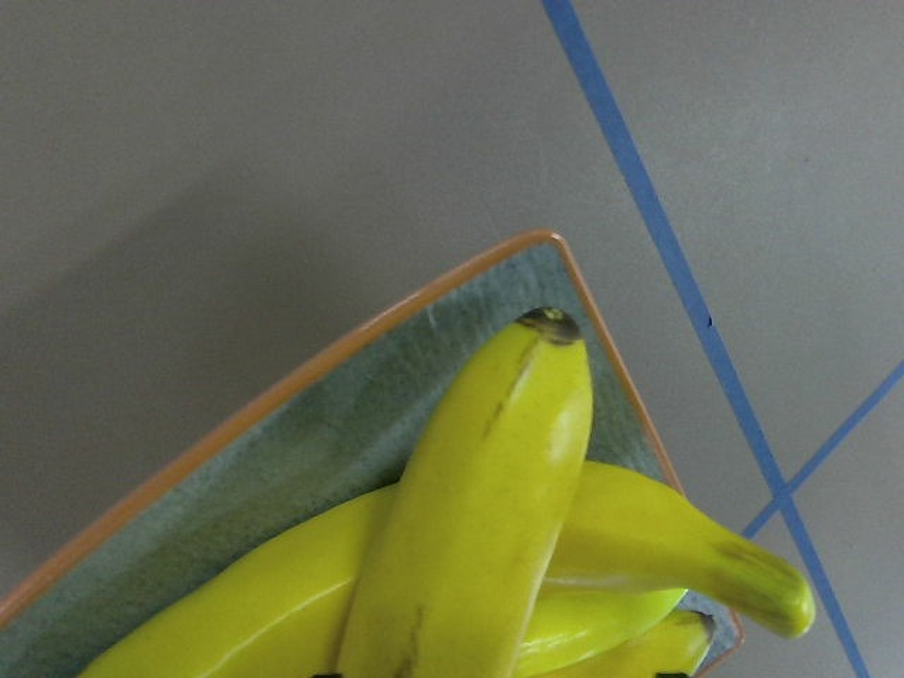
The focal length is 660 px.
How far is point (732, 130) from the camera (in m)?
0.271
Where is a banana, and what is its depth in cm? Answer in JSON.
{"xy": [456, 558], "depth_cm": 13.2}
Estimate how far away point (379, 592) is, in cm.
13.7
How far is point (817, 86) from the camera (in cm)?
28.5
